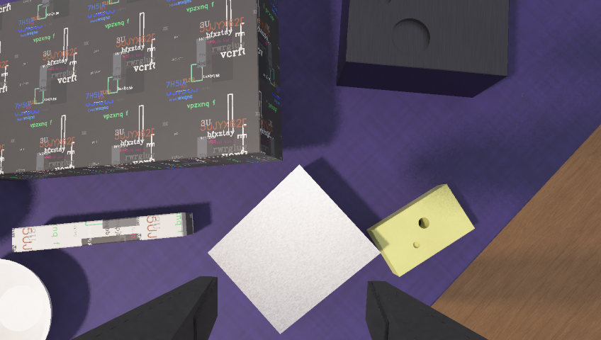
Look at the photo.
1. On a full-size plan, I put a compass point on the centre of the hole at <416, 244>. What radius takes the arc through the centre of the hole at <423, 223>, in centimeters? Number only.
1.9
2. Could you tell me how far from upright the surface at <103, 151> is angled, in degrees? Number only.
72
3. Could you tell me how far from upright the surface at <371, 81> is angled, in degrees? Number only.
0
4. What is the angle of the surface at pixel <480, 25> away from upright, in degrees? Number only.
90
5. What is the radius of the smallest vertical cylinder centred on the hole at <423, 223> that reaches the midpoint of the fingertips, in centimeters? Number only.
11.1
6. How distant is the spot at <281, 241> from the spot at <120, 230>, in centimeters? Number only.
12.2
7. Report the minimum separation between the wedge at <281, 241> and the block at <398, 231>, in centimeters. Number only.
0.6
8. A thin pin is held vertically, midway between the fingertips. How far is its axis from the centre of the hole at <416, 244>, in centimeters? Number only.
10.3
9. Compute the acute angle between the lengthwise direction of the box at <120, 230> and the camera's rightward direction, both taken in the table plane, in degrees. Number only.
5
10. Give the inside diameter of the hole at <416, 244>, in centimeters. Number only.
0.6
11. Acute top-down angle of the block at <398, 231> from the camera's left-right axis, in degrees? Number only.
31
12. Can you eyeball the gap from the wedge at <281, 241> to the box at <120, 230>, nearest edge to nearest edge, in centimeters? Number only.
2.0
